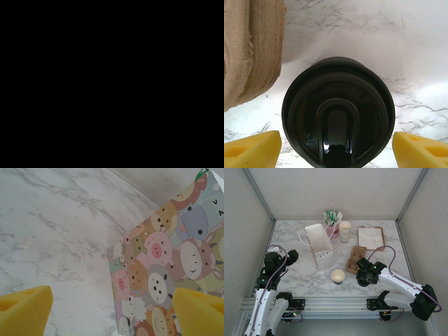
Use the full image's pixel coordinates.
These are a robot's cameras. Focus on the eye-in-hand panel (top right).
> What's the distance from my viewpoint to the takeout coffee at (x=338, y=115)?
Approx. 0.094 m
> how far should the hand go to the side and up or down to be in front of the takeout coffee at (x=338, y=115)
Right: 0.001 m, up: 0.013 m
